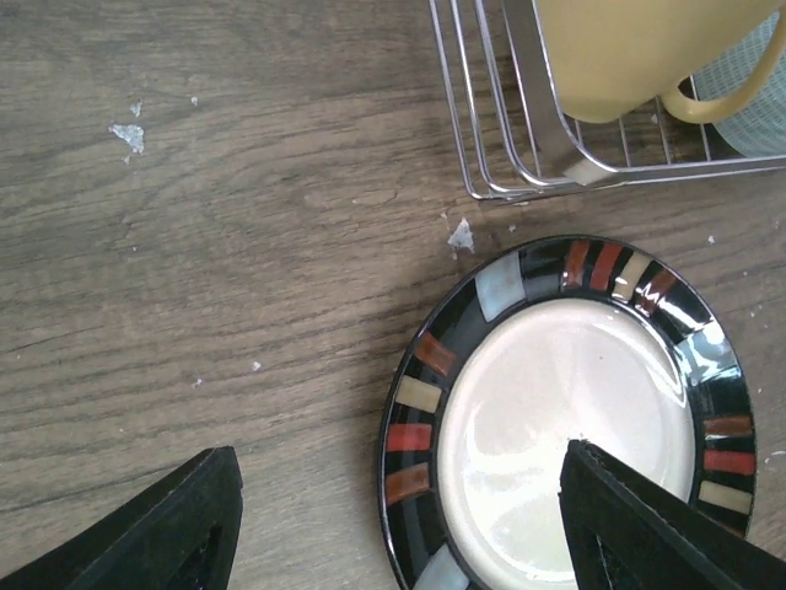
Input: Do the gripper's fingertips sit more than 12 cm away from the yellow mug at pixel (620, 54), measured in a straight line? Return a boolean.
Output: True
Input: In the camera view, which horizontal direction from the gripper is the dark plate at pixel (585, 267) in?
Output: Right.
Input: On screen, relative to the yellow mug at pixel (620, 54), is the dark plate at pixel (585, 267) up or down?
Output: Down.
